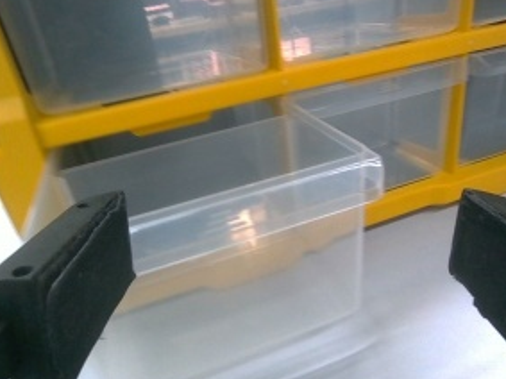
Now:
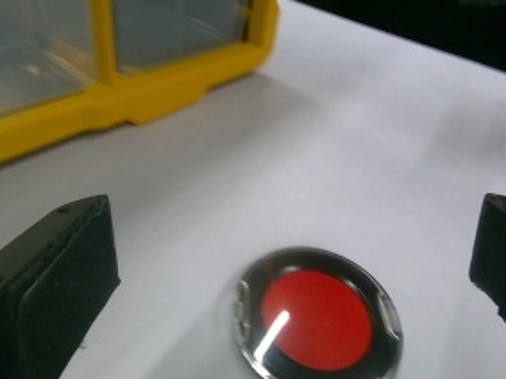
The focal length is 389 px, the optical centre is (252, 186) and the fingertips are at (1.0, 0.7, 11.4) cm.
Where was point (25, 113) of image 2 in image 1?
[391, 193]
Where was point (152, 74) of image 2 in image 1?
[484, 163]
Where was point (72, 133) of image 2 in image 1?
[419, 207]
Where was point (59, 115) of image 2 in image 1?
[415, 193]
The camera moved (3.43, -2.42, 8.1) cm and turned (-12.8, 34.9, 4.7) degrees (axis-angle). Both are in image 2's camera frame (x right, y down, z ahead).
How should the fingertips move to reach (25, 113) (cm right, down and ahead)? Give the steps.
In image 1: (391, 193)
Lens distortion: small
With the camera's turn undone = (391, 193) rotated by (12.8, -34.9, -4.7) degrees = (142, 102)
Disparity in x = 142 - 25 = 117 px
Pixels from centre = 142 - 252 = -110 px
Depth = (focal length * move right - pixels from centre * move ahead) / disparity = (389 * 3.43 - (-110) * 8.1) / 117 = (1334.27 - (-891)) / 117 = 2225.27 / 117 = 19.0 cm
Right of the camera = (x - centre x) * depth / focal length = (25 - 252) * 19.0 / 389 = -11.1 cm
Down from the camera = (y - centre y) * depth / focal length = (113 - 186) * 19.0 / 389 = -3.6 cm
From the fingertips = (right, down, depth) - fingertips = (-11.1, -3.6, 19.0) - (1.0, 0.7, 11.4) = (-12.1, -4.3, 7.6) cm
Would closing now pinch that exact spot? no
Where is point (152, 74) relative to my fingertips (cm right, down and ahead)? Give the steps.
In image 1: (484, 163)
Lens distortion: small
With the camera's turn undone = (484, 163) rotated by (12.8, -34.9, -4.7) degrees = (221, 72)
Disparity in x = 221 - 152 = 69 px
Pixels from centre = 221 - 252 = -31 px
Depth = (focal length * move right - pixels from centre * move ahead) / disparity = (389 * 3.43 - (-31) * 8.1) / 69 = (1334.27 - (-251.1)) / 69 = 1585.37 / 69 = 23.0 cm
Right of the camera = (x - centre x) * depth / focal length = (152 - 252) * 23.0 / 389 = -5.9 cm
Down from the camera = (y - centre y) * depth / focal length = (74 - 186) * 23.0 / 389 = -6.6 cm
From the fingertips = (right, down, depth) - fingertips = (-5.9, -6.6, 23.0) - (1.0, 0.7, 11.4) = (-6.9, -7.3, 11.6) cm
Would closing now pinch that exact spot? no
